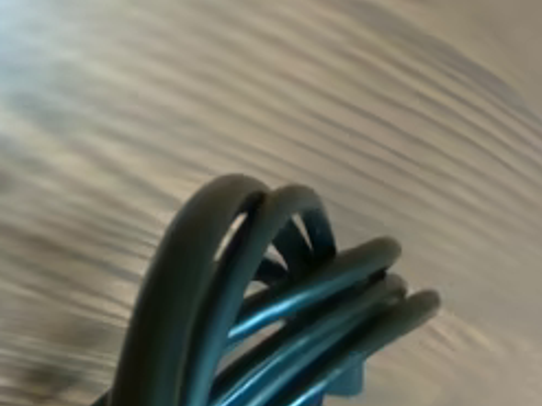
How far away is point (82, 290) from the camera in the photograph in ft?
0.77

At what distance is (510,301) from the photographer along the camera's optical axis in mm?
467

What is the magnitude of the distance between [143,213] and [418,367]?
0.721ft

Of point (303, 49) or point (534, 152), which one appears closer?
point (303, 49)

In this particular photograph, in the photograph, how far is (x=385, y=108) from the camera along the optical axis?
0.33 metres

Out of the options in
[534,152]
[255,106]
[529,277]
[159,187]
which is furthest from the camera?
[529,277]

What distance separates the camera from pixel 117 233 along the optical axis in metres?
0.24

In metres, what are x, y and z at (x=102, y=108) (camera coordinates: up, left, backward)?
(0.030, 0.054, -0.225)

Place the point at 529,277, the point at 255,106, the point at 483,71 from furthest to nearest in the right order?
the point at 529,277
the point at 483,71
the point at 255,106

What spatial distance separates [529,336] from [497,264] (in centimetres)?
8.6

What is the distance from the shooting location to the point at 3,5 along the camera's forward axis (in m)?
0.19

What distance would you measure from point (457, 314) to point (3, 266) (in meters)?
0.29

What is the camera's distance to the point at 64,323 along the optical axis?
0.763ft

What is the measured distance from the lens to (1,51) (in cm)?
19.6

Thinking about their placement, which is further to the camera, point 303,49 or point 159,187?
point 303,49

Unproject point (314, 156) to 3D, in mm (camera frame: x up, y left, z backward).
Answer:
(19, -17, -306)

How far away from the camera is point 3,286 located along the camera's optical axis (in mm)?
212

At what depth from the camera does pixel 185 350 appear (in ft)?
0.25

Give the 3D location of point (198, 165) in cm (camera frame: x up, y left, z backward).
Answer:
(1.4, 2.7, -26.0)

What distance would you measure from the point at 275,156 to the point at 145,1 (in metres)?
0.09

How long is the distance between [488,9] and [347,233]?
13.5cm

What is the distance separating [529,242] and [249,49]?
10.68 inches

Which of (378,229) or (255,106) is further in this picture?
(378,229)
